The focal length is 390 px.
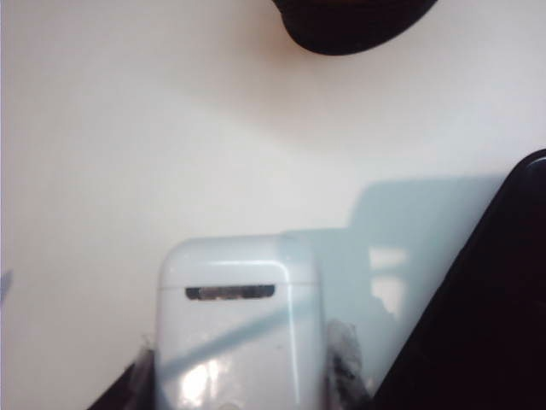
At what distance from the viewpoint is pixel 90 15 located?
0.967 ft

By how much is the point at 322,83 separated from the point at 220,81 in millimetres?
61

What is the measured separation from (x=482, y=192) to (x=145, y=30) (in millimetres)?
227

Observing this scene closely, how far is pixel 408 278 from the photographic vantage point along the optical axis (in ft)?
0.45

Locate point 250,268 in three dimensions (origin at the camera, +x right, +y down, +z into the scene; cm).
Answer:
(-0.6, 1.5, 9.1)

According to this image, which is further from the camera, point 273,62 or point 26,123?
point 26,123

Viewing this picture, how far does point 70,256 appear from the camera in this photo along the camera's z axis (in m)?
0.23

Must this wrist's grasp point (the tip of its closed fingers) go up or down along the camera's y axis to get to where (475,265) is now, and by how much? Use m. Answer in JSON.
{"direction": "up", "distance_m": 0.019}

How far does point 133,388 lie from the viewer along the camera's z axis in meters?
0.08

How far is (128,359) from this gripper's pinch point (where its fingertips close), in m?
0.11

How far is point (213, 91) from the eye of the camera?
0.21 metres

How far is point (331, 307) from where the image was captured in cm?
14.5

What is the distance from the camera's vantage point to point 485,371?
109 mm

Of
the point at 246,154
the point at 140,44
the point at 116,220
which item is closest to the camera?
the point at 246,154

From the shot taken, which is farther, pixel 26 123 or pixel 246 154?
pixel 26 123

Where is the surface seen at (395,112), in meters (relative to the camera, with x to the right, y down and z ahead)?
(0.047, -0.037, 0.157)

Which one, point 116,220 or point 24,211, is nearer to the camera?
point 116,220

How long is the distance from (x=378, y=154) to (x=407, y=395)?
8.6 cm

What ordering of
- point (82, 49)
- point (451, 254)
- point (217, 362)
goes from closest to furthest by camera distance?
point (217, 362) < point (451, 254) < point (82, 49)

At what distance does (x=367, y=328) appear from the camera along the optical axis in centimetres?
13.7

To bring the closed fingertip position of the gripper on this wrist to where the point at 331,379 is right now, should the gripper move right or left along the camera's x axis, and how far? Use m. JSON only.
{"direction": "right", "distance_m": 0.021}

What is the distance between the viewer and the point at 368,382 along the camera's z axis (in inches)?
5.18

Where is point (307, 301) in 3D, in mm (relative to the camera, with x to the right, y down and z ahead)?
(7, 22, 89)

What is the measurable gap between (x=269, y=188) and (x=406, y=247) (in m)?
0.07

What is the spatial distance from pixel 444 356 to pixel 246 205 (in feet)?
0.33

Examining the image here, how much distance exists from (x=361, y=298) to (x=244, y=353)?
6.7cm

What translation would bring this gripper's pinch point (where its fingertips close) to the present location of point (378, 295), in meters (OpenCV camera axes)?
(0.045, -0.004, 0.043)
